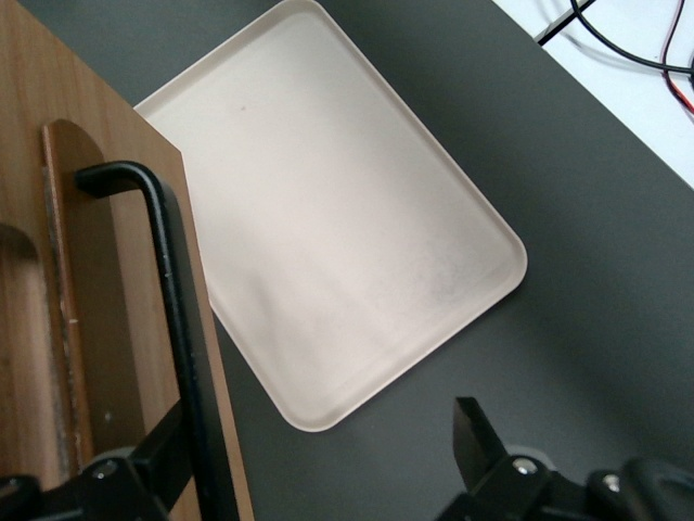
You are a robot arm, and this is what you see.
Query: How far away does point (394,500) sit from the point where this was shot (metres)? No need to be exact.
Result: 0.37
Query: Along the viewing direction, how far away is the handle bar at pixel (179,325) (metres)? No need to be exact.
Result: 0.13
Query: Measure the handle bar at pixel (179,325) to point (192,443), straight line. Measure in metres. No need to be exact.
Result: 0.04
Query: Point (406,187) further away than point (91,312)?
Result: yes
